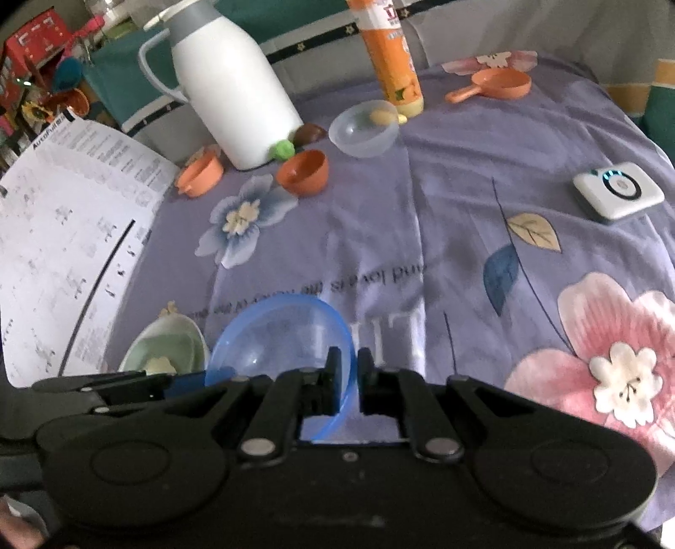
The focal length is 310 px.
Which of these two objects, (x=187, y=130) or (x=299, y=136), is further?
(x=187, y=130)

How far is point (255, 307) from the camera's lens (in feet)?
0.588

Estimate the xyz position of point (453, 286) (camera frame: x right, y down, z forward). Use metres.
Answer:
(0.081, 0.006, 0.235)

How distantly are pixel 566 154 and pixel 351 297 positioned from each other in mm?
279

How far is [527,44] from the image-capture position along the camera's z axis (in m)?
0.351

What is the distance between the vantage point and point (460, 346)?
0.208 meters

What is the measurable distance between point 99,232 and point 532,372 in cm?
72.4

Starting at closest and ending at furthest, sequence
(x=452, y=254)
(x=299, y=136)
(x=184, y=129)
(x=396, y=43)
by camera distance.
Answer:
1. (x=452, y=254)
2. (x=396, y=43)
3. (x=299, y=136)
4. (x=184, y=129)

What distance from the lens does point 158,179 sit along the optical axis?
0.631 meters

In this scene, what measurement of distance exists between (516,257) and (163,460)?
25.2 centimetres

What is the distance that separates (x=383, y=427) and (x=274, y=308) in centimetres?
11.0

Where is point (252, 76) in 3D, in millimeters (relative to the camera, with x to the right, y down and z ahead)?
(-143, -299, 380)

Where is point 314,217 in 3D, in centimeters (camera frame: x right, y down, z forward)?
(-3.8, -6.8, 34.8)

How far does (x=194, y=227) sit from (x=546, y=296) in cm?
47.9

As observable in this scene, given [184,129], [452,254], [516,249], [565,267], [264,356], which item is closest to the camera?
[264,356]

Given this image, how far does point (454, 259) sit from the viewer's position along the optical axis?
0.248 m

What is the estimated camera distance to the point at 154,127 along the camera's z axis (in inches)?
23.68

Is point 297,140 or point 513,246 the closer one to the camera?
point 513,246

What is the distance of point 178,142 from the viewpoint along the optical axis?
636mm

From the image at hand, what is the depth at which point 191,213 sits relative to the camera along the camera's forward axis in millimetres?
488

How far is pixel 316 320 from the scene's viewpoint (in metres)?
0.174

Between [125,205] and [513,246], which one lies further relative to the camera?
[125,205]

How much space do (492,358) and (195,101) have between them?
50.7 cm
